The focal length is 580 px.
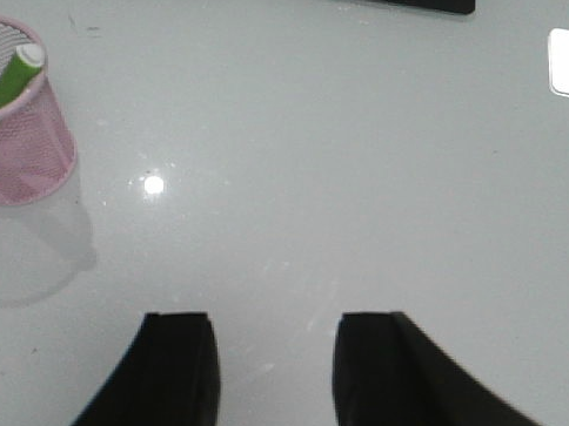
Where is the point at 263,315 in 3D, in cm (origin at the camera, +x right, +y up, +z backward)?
(-1.4, -6.7, -38.1)

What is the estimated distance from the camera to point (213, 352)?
11.0 cm

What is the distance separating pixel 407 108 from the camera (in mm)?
479

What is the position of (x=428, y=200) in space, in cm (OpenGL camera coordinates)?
(10.7, 1.0, -43.6)

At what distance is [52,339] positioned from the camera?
36.2 centimetres

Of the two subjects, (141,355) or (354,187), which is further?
(354,187)

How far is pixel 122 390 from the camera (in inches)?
3.45

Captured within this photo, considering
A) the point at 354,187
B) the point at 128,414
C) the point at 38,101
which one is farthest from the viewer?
the point at 354,187

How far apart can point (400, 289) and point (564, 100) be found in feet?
0.771

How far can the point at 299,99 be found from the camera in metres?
0.474

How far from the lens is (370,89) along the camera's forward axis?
1.593 feet

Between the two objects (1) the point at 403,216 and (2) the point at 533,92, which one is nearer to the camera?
(1) the point at 403,216

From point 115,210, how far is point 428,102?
0.873 ft

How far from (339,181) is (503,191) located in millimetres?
124

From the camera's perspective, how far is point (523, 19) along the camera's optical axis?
0.542m

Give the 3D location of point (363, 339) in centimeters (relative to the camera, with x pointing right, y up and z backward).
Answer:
(1.4, -2.3, -10.5)

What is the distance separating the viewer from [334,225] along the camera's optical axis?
0.418 metres

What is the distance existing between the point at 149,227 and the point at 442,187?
0.219m

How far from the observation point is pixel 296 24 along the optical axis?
51.6cm

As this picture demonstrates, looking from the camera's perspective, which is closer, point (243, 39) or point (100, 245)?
point (100, 245)

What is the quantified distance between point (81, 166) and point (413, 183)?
24.9 cm

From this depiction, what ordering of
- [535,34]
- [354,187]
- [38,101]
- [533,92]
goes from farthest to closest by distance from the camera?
[535,34] → [533,92] → [354,187] → [38,101]

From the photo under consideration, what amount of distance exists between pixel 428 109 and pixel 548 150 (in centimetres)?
9.8
